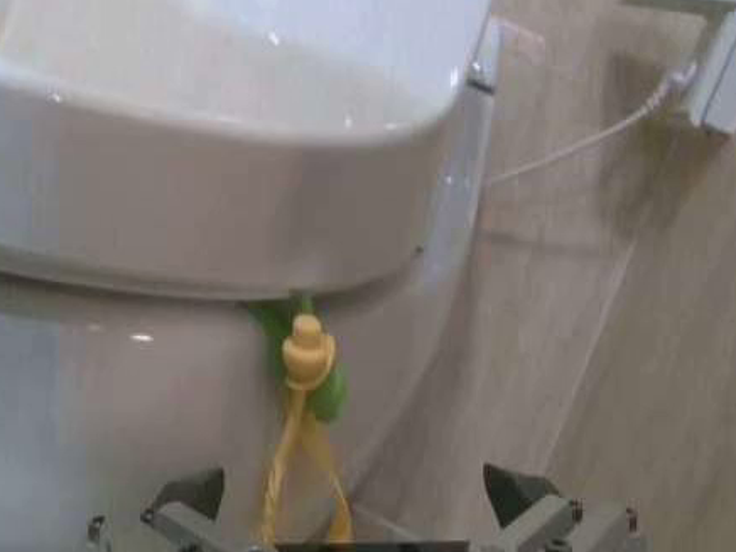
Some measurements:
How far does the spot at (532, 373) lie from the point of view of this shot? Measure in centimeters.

about 80.4 cm

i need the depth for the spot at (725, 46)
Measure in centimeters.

about 62.7 cm

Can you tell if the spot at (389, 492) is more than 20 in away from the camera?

yes

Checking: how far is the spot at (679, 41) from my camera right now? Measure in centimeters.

about 77.1 cm

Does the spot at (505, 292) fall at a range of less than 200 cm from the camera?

yes

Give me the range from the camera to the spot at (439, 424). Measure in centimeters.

about 82.8 cm

